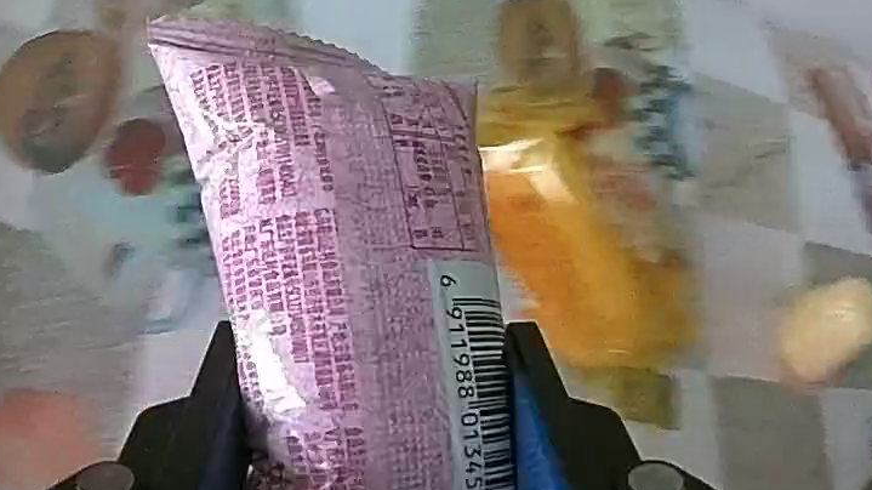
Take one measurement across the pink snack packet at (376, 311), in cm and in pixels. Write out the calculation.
Physical size ≈ 3.7 cm
Edge pixels: (235, 330), (497, 296)
Size in the image = sqrt((497 - 235)^2 + (330 - 296)^2) = 264 px
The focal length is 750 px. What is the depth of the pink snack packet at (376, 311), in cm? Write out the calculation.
Distance = focal length * physical size / size in the image = 750 * 3.7 / 264 = 10.5 cm
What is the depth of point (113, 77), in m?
0.223
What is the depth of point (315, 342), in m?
0.095
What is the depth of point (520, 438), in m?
0.095
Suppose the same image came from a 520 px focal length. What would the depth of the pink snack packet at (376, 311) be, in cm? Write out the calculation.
Distance = focal length * physical size / size in the image = 520 * 3.7 / 264 = 7.3 cm
